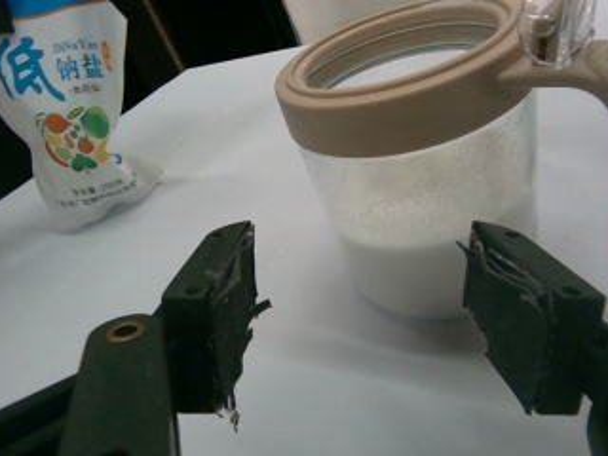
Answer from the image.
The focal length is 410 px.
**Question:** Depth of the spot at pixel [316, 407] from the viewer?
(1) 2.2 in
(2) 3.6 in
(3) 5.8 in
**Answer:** (3)

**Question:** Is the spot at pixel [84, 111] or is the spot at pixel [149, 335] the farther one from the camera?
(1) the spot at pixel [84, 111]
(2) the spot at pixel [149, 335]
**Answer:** (1)

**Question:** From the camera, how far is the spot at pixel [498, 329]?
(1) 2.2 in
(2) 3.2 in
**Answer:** (2)

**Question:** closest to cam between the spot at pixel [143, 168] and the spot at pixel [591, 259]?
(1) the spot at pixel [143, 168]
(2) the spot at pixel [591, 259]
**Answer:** (2)

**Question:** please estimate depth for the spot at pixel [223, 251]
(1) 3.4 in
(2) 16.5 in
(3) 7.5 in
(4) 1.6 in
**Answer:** (1)

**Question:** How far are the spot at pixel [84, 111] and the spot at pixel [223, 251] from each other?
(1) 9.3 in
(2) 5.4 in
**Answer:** (1)

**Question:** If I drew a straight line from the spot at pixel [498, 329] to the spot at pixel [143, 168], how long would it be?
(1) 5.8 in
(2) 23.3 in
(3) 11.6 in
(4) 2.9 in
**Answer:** (3)

